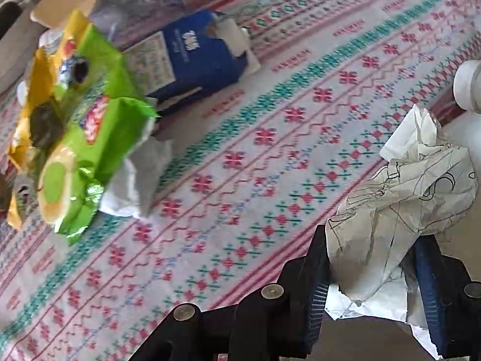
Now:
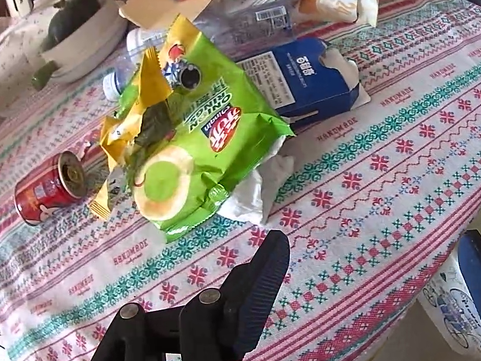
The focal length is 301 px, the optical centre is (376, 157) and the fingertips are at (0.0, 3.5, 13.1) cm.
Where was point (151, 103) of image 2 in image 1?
[38, 104]
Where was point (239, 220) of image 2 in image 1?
[122, 215]
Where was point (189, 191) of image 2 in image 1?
[72, 189]
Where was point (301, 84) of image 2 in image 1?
[183, 60]
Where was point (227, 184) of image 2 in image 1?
[102, 178]
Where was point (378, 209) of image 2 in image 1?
[261, 190]
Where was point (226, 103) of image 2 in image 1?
[101, 92]
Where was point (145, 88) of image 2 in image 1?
[33, 89]
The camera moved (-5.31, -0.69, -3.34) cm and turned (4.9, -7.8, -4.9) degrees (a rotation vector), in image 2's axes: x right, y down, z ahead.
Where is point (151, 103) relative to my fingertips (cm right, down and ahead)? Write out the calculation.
In image 1: (38, 104)
Lens distortion: too large to triangulate
Depth ≈ 16.4 cm
Right of the camera ≈ -15.6 cm
Down from the camera ≈ -3.8 cm
From the fingertips = (right, down, depth) - fingertips = (-15.6, -3.8, 16.4) - (0.0, 3.5, 13.1) = (-15.6, -7.3, 3.3) cm
Between the fingers? no
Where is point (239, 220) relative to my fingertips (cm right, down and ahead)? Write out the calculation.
In image 1: (122, 215)
Lens distortion: too large to triangulate
Depth ≈ 19.5 cm
Right of the camera ≈ -9.7 cm
Down from the camera ≈ 4.5 cm
From the fingertips = (right, down, depth) - fingertips = (-9.7, 4.5, 19.5) - (0.0, 3.5, 13.1) = (-9.7, 1.0, 6.4) cm
Between the fingers? no
